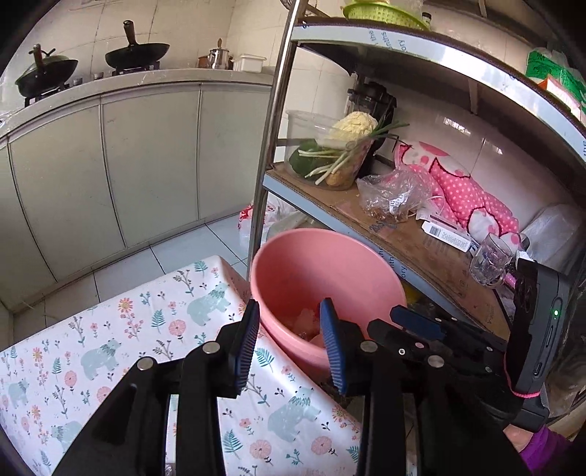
Quick one: depth of the surface at 329,109? (Unit: inches)
29.9 inches
Which is farther away in this picture, the surface at 321,137 or the surface at 239,300?
The surface at 321,137
The surface at 222,315 and the surface at 251,56: which of them is farther from the lens?
The surface at 251,56
